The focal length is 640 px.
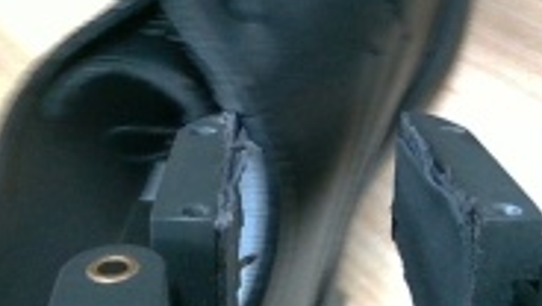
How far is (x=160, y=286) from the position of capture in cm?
6.6

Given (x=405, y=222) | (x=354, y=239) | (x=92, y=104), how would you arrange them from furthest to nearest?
1. (x=354, y=239)
2. (x=92, y=104)
3. (x=405, y=222)

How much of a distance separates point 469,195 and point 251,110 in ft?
0.131

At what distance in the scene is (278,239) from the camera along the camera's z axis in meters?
0.103

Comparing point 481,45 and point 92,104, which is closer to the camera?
point 92,104

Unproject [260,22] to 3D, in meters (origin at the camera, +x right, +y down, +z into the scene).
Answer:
(-0.002, -0.027, 0.131)

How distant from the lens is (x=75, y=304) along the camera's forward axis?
0.064 m

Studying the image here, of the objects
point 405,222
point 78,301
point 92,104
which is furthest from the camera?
point 92,104

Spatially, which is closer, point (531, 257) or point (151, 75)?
point (531, 257)

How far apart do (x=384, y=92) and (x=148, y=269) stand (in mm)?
114

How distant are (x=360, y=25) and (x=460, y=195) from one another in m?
0.090

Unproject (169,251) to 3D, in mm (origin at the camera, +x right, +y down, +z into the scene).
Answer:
(-11, 11, 71)

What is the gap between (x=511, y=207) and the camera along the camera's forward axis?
0.073 m

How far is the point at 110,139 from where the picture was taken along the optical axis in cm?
12.9

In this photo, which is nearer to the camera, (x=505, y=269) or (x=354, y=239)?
(x=505, y=269)

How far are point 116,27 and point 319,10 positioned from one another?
2.05 inches

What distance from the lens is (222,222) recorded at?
7.2 centimetres

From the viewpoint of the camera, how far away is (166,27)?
0.113 metres

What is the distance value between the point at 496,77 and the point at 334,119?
0.338 ft

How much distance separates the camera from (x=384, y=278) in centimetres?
20.2

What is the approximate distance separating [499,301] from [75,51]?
8.5 cm

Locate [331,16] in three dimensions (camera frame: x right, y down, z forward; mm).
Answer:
(14, -33, 152)

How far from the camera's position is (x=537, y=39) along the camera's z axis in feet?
0.726
